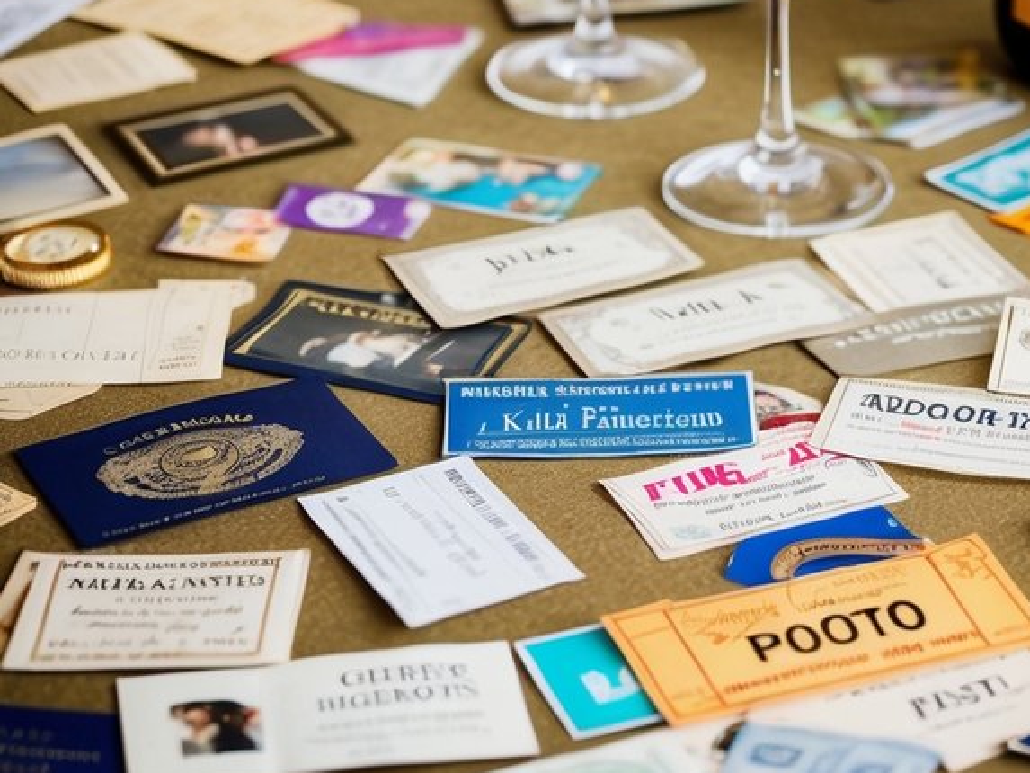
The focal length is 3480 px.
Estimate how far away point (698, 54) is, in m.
1.103
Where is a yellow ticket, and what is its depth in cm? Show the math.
Pixel: (827, 630)
Edges: (635, 664), (1023, 594)
Size in pixels = sqrt((1023 - 635)^2 + (664 - 594)^2) = 394 px
True size ≈ 9.4 cm
Depth = focal length * true size / size in pixels = 3480 * 9.4 / 394 = 83.0 cm
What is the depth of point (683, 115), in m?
1.061
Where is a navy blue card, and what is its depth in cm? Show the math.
Pixel: (200, 459)
Edges: (38, 489), (371, 432)
Size in pixels = sqrt((371 - 38)^2 + (489 - 432)^2) = 338 px
True size ≈ 8.6 cm
Depth = focal length * true size / size in pixels = 3480 * 8.6 / 338 = 88.5 cm
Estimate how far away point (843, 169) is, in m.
1.024
